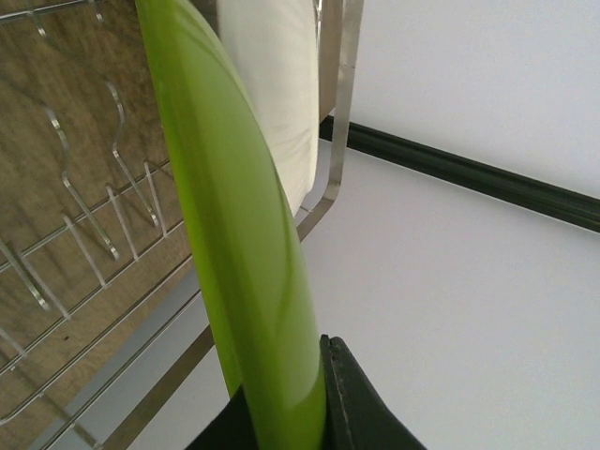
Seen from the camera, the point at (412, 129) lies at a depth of 54.2 cm.
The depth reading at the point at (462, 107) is 47.7 cm.
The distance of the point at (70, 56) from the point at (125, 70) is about 3.7 cm.
